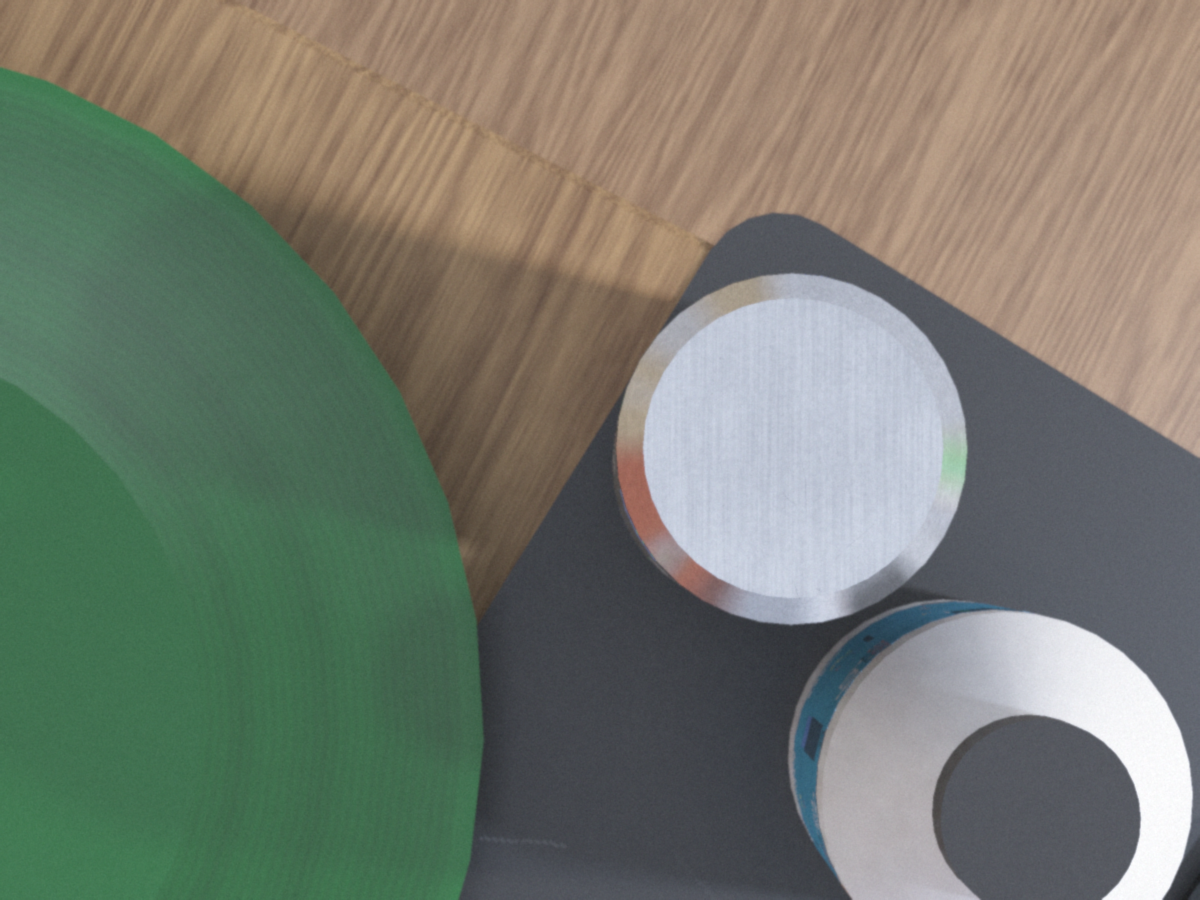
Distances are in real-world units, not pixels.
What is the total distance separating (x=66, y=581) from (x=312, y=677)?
5.1 centimetres

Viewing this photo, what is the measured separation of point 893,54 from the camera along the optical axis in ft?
4.053

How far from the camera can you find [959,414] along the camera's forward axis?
0.491m

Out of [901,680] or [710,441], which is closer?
[710,441]

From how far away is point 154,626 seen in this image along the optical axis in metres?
0.618

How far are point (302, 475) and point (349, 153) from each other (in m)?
0.064

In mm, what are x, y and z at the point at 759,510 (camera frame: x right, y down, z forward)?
(24, 9, 487)

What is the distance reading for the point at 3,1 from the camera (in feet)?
2.050

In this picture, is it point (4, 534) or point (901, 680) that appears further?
point (4, 534)

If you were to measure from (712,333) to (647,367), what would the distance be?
0.037 feet

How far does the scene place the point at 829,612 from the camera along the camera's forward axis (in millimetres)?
490

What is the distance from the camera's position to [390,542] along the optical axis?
605 mm

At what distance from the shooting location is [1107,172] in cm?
123.4

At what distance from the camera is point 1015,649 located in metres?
0.519

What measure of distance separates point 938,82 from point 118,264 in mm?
671

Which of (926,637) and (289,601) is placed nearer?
(926,637)

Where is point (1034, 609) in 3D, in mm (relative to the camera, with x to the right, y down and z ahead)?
(83, 30, 621)
